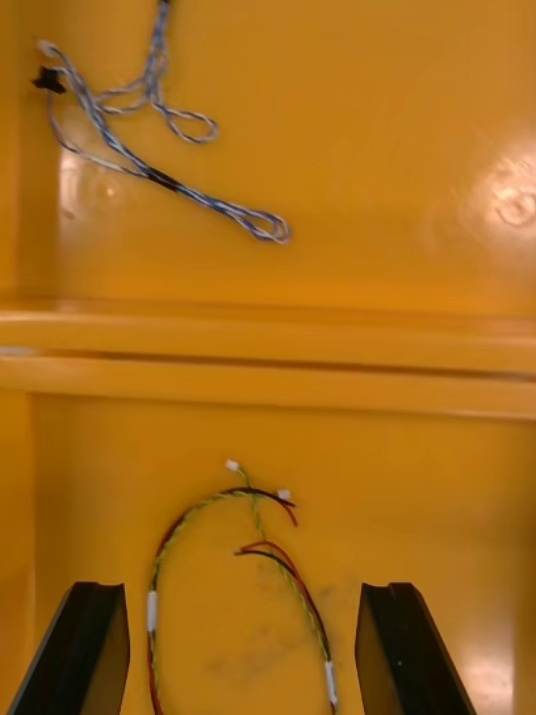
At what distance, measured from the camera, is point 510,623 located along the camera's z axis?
0.286 m

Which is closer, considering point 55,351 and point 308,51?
point 55,351

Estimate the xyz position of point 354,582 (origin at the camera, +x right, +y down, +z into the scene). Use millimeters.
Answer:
(46, 121, 283)

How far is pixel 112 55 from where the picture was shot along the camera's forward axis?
0.249 meters

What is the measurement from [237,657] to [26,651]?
0.386 feet

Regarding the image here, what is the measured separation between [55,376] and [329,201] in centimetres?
15.4

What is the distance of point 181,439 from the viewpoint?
27.3cm

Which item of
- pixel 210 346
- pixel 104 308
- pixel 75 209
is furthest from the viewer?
pixel 75 209

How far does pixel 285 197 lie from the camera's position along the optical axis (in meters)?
0.259

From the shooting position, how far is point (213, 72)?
0.251 m

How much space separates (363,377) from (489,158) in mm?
139

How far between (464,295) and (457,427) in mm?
69

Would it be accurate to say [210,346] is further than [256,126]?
No

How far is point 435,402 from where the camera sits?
20.8 centimetres

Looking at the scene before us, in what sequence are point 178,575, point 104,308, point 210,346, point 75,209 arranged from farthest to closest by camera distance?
1. point 178,575
2. point 75,209
3. point 104,308
4. point 210,346

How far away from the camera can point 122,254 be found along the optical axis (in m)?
0.262

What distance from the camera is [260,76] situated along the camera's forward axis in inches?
9.89

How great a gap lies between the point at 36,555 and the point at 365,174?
267 mm

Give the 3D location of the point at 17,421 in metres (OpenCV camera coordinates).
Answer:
(-0.127, 0.032, 0.258)

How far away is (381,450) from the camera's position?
0.901ft

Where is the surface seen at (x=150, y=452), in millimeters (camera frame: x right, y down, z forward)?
(-62, 50, 273)

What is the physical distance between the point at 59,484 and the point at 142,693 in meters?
0.128

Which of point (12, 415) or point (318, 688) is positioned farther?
point (318, 688)
